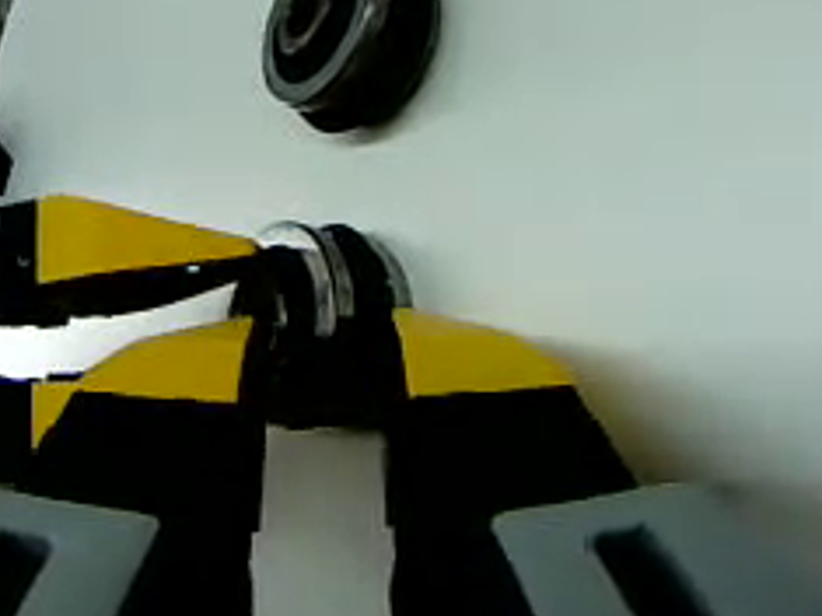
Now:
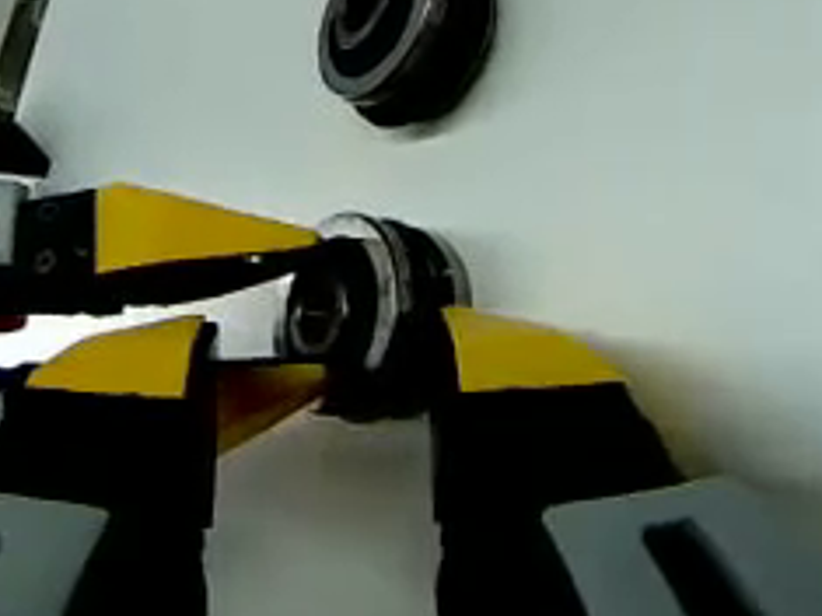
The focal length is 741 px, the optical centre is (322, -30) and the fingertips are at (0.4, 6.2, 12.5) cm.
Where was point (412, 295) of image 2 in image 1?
[353, 302]
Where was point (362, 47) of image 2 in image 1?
[304, 52]
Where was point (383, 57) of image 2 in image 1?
[324, 62]
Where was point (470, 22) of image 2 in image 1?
[413, 27]
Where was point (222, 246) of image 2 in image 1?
[161, 256]
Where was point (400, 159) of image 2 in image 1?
[343, 165]
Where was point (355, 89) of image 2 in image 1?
[297, 94]
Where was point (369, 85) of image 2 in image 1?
[311, 91]
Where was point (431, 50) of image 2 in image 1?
[374, 55]
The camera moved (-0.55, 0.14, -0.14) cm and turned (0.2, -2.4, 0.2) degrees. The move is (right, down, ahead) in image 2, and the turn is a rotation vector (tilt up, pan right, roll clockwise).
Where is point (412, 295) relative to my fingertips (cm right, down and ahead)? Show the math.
Same point in image 1: (353, 302)
Lens distortion: too large to triangulate
Estimated depth ~ 12.1 cm
Right of the camera ~ 1.6 cm
Down from the camera ~ 5.7 cm
From the fingertips = (right, down, depth) - fingertips = (1.6, 5.7, 12.1) - (0.4, 6.2, 12.5) = (1.2, -0.5, -0.4) cm
Between the fingers? yes
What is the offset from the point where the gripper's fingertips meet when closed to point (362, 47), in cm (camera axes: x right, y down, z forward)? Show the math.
Same point in image 1: (304, 52)
Lens distortion: small
Without the rotation = (304, 52) rotated by (-0.2, 2.4, -0.2) degrees = (335, 55)
Parallax in x = 335 - 362 = -27 px
Pixels from centre = 335 - 322 = 13 px
Depth = (focal length * move right - pixels from centre * move ahead) / parallax = (741 * (-0.55) - 13 * (-0.14)) / (-27) = (-407.55 - (-1.82)) / (-27) = -405.73 / (-27) = 15.0 cm
Right of the camera = (x - centre x) * depth / focal length = (362 - 322) * 15.0 / 741 = 0.8 cm
Down from the camera = (y - centre y) * depth / focal length = (47 - (-30)) * 15.0 / 741 = 1.6 cm
From the fingertips = (right, down, depth) - fingertips = (0.8, 1.6, 15.0) - (0.4, 6.2, 12.5) = (0.4, -4.6, 2.5) cm
Between the fingers? no
